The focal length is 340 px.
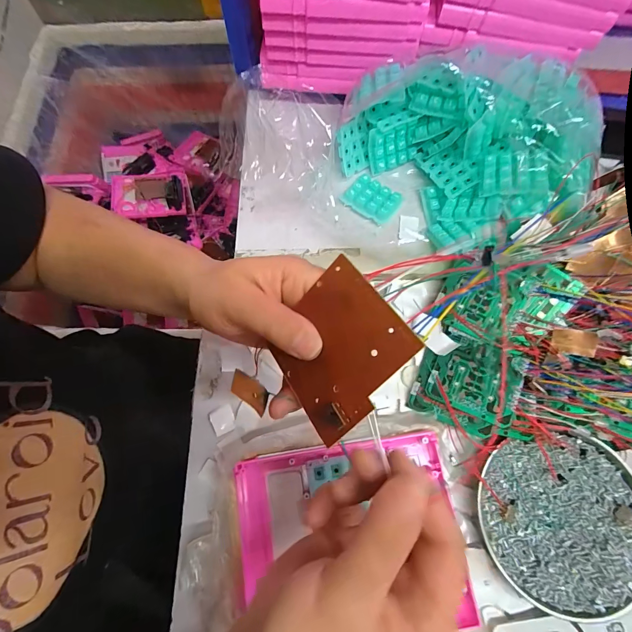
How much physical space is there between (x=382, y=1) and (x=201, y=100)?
2.940ft

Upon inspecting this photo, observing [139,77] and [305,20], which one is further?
[139,77]

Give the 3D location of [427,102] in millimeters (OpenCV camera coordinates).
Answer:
(114, -217, 345)

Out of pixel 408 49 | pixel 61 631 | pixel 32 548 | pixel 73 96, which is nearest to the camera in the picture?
pixel 32 548

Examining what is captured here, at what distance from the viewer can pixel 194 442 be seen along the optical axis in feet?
1.034

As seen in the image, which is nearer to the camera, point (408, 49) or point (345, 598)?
point (345, 598)

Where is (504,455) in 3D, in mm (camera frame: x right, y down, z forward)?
(165, 122, 297)

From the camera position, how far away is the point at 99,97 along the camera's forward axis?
102.0 cm

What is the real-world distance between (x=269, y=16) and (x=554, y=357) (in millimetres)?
406

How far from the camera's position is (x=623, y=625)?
25.7 centimetres

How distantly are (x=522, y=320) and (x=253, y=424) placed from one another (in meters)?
0.262

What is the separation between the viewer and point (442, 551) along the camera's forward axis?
14.5 centimetres

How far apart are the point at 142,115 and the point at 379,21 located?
40.22 inches

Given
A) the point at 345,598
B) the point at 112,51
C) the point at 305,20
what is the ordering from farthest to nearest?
the point at 112,51
the point at 305,20
the point at 345,598

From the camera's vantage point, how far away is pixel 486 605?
10.73 inches

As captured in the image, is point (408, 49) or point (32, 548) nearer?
point (32, 548)

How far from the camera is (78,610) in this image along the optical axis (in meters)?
0.266

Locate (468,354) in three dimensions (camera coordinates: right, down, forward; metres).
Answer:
(0.141, 0.036, 0.313)

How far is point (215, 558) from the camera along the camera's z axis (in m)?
0.258

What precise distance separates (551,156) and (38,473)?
0.440 m

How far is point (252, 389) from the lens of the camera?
0.210 m

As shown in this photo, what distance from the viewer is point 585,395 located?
0.924ft

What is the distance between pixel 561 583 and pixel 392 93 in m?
0.439
